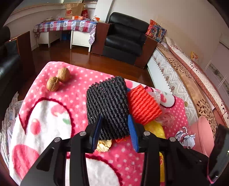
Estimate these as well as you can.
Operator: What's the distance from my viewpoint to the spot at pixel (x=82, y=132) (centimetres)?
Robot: About 7.6 cm.
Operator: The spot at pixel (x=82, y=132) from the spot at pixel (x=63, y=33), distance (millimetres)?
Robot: About 2180 mm.
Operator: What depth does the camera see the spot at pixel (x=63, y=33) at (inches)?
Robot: About 53.2 in.
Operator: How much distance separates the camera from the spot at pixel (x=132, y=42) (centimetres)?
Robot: About 114.9 cm.
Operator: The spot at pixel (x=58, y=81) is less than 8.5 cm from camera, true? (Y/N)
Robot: N.
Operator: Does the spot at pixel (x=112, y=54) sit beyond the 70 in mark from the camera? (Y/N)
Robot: N.
